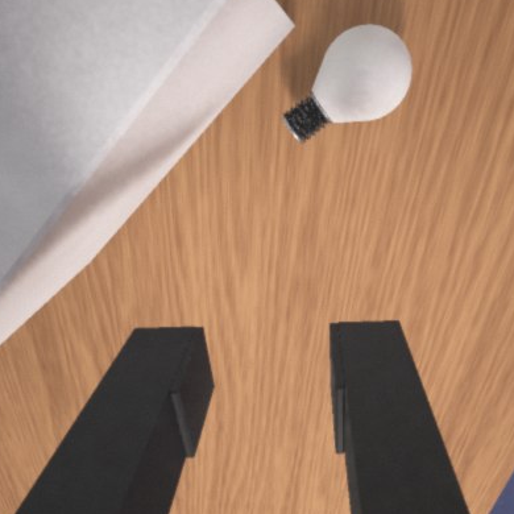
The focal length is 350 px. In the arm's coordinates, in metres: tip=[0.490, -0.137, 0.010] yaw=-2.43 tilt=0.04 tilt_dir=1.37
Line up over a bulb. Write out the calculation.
Bulb: at (353, 82)
Going straight down, the gripper lands at: (290, 221)
Gap right in the image ≈ 0.021 m
Gap up in the image ≈ 0.053 m
Image right, in the arm's axes = (cos(yaw), sin(yaw)) = (cos(-2.43), sin(-2.43)) = (-0.757, -0.653)
Image up, in the arm's axes = (-sin(yaw), cos(yaw)) = (0.653, -0.757)
Move = gap right · image right + gap up · image up = 0.021 · (-0.757, -0.653) + 0.053 · (0.653, -0.757) = (0.019, -0.054) m
Goal = tip + move = (0.490, -0.137) + (0.019, -0.054) = (0.509, -0.191) m
Length of the move = √(0.019² + (-0.054)²) = 0.057 m
Lined up already (within 0.02 m)? 0.057 ≥ 0.02, so no
